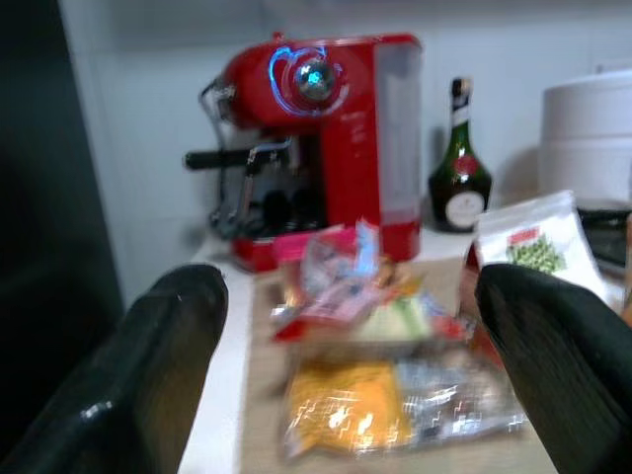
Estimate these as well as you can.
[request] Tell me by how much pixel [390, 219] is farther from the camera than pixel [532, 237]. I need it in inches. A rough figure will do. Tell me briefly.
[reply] Measured from the camera, pixel [390, 219] sits behind pixel [532, 237] by 11 inches.
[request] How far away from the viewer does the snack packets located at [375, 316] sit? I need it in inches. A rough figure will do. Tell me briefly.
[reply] Measured from the camera, the snack packets located at [375, 316] is 9 inches away.
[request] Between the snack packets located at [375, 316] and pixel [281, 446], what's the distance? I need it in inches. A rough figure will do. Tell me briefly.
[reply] The distance separating the snack packets located at [375, 316] and pixel [281, 446] is roughly 3 inches.
